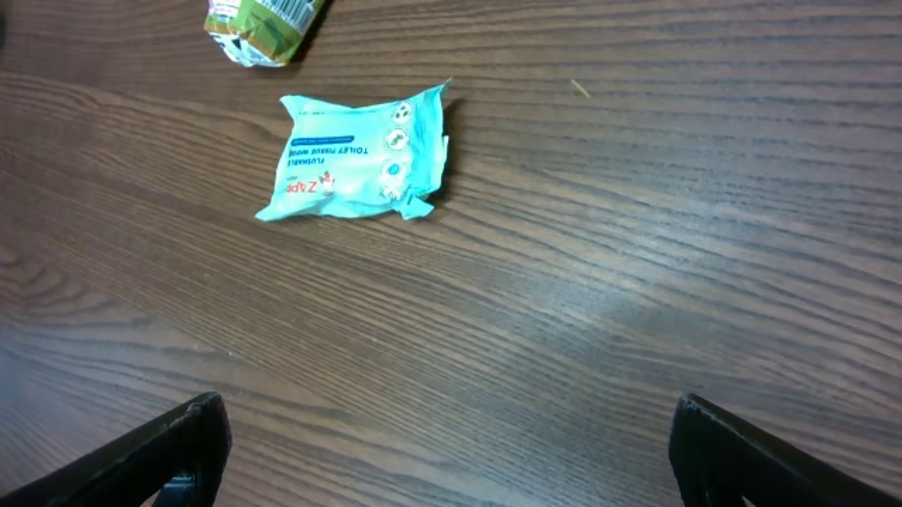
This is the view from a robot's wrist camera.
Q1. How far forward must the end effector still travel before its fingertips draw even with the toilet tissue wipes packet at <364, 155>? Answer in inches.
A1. 7.0

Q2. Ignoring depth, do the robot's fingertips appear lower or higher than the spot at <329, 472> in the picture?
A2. higher

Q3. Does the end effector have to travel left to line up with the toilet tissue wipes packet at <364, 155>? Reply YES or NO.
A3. YES

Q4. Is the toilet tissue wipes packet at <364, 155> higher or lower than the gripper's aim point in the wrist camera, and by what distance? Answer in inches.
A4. up 0.6

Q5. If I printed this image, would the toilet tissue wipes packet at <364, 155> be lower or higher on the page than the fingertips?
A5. higher

